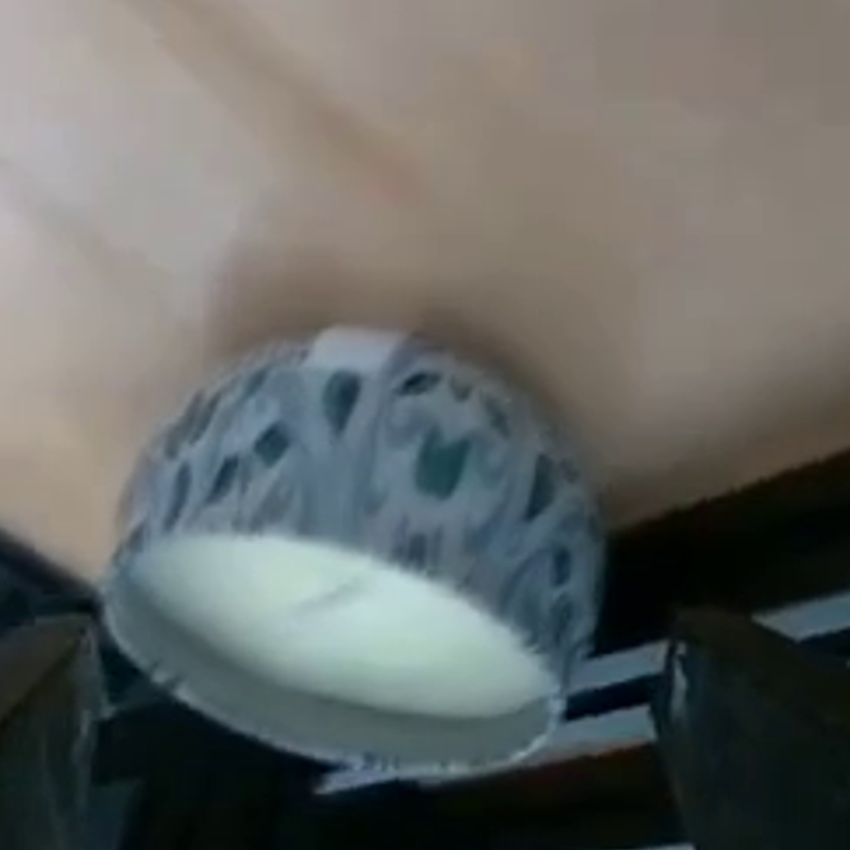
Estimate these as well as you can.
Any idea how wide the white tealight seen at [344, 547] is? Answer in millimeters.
55
